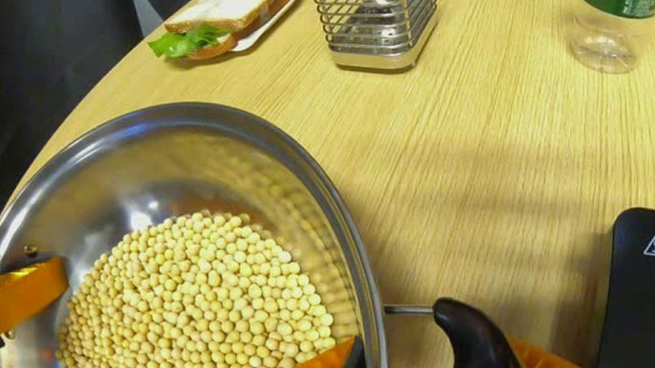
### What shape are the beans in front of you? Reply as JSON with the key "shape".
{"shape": "round"}

### How far off is the wooden table seen at column 523, row 127 from point column 384, row 168, in cm? Just the number.
9.4

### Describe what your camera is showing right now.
A metal pan holding pale yellow beans sits on a light wooden table, with a sandwich, a metal wire object, a clear item with a green part and a black object around it.

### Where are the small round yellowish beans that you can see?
The beans are in the shiny metal pan.

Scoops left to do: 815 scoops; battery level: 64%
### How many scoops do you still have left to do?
815 scoops

### Which is further into the scene, point column 305, row 129 or the point seen at column 265, row 23?
point seen at column 265, row 23

### I want to know how far the steel pot seen at column 163, row 170 is from the camera. In cm, please. Just the number.
23.0

### Camera distance of the wooden table seen at column 523, row 127, in cm? Just the number.
22.6

